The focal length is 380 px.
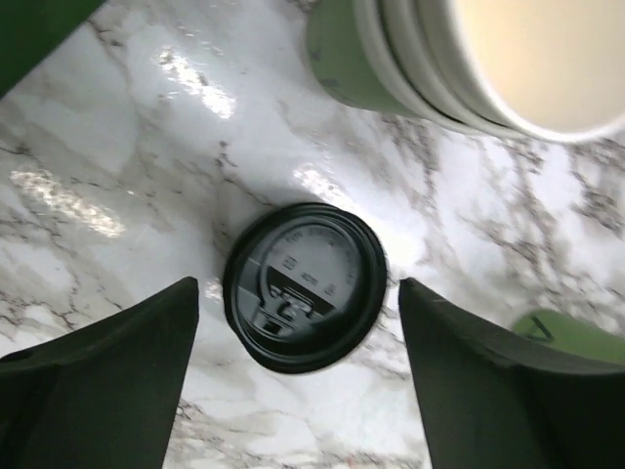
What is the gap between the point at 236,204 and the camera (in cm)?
21.7

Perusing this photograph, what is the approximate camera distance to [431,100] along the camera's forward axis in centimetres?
11.1

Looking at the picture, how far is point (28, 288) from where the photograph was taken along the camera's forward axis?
19.5cm

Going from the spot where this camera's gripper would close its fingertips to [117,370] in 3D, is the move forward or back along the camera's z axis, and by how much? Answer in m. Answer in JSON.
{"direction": "back", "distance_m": 0.061}

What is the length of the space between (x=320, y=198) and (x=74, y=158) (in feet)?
0.429

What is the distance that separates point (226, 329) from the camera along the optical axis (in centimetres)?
23.5

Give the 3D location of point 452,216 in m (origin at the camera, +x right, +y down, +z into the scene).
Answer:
(0.096, -0.016, 0.266)

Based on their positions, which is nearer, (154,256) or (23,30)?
(23,30)

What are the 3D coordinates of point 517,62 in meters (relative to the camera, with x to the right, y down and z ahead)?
(0.048, -0.042, 0.090)

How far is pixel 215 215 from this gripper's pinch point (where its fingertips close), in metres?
0.088

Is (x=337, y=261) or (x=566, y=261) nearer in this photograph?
(x=337, y=261)

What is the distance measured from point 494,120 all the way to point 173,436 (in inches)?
10.04

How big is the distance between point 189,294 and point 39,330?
12.4 centimetres

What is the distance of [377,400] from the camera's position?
290 millimetres

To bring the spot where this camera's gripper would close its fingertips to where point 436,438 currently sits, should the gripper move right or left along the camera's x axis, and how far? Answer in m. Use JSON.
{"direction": "right", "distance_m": 0.040}

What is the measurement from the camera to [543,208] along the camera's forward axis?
29.0cm

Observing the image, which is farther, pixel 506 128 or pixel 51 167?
pixel 51 167

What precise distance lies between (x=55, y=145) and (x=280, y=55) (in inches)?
4.76

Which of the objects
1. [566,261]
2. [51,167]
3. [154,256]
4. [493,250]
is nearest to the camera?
[51,167]

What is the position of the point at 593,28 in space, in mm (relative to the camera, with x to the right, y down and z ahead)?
(75, -57, 102)

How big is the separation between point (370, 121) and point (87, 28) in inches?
5.93

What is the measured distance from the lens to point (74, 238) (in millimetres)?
195

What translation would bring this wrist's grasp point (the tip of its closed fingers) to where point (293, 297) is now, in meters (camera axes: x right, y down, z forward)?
(-0.006, 0.014, 0.065)

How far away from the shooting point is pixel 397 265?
262 mm

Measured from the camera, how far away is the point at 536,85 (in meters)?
0.093

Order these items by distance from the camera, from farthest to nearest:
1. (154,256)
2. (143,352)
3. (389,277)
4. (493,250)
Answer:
(493,250), (389,277), (154,256), (143,352)

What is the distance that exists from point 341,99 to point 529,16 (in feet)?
0.348
